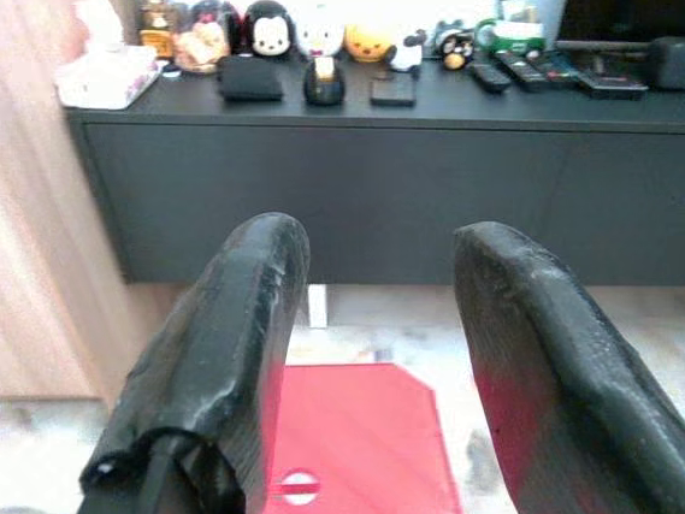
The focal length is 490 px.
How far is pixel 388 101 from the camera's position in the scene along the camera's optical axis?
816 millimetres

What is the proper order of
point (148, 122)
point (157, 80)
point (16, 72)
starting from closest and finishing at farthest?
1. point (16, 72)
2. point (148, 122)
3. point (157, 80)

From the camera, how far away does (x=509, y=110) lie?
814 millimetres

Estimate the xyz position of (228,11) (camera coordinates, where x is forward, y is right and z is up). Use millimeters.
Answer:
(948, -224, 481)

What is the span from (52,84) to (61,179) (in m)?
0.14

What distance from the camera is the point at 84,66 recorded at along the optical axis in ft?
2.44

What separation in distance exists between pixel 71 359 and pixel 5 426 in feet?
0.90

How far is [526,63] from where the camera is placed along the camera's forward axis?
0.97 metres

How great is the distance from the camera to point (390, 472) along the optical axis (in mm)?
428

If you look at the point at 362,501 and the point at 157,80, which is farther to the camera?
the point at 157,80

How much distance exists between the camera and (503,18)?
102.6 centimetres

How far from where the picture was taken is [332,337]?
1178mm

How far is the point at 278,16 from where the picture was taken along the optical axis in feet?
3.17

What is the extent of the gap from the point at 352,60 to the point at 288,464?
0.82 meters

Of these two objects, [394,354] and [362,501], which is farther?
[394,354]

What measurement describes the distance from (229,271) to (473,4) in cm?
115.7

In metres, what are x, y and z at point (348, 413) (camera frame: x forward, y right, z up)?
(0.477, 0.005, -0.153)

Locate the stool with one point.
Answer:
(336,448)
